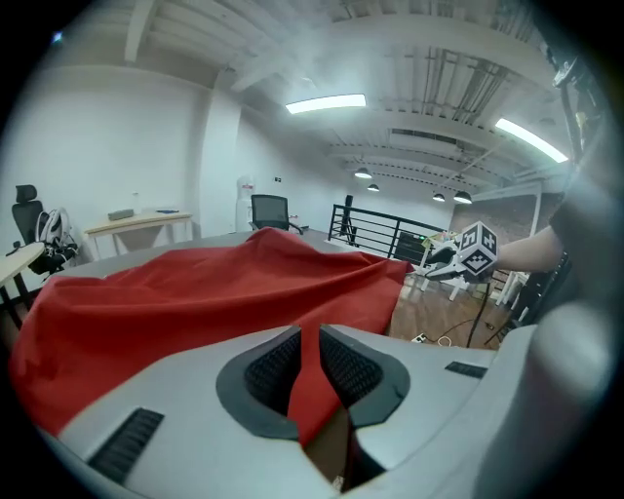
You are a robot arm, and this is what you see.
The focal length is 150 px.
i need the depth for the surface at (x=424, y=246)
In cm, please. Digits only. 236.5
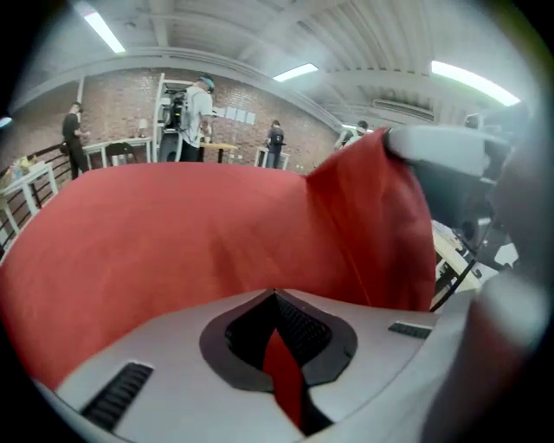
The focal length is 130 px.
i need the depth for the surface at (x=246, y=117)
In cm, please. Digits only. 293.3
